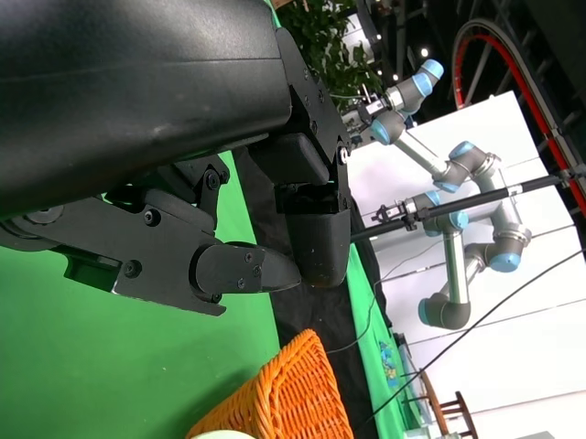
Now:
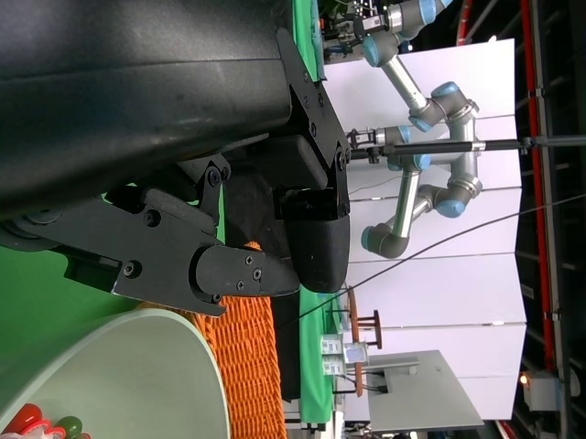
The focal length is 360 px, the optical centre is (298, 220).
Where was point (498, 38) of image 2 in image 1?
[496, 95]
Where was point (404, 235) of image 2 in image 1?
[463, 301]
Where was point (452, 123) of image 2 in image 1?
[478, 178]
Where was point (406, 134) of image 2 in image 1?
[435, 198]
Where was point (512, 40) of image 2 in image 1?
[511, 92]
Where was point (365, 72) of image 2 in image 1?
[381, 154]
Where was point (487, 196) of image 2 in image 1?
[540, 241]
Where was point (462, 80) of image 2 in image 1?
[475, 139]
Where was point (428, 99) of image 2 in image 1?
[447, 161]
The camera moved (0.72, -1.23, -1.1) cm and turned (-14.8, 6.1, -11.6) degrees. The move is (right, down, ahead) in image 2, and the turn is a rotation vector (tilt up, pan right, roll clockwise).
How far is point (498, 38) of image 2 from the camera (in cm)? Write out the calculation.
Same point in image 1: (496, 95)
Lens distortion: small
Corrected for the turn = (496, 95) rotated by (14.8, -6.1, 11.6) degrees = (499, 34)
Shift in y = 34 - 38 = -4 px, too small to triangulate
Depth ~ 499.2 cm
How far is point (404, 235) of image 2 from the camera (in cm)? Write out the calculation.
Same point in image 1: (463, 301)
Lens distortion: small
Corrected for the turn = (463, 301) rotated by (14.8, -6.1, 11.6) degrees = (405, 231)
Shift in y = 231 - 235 = -4 px, too small to triangulate
Depth ~ 150.8 cm
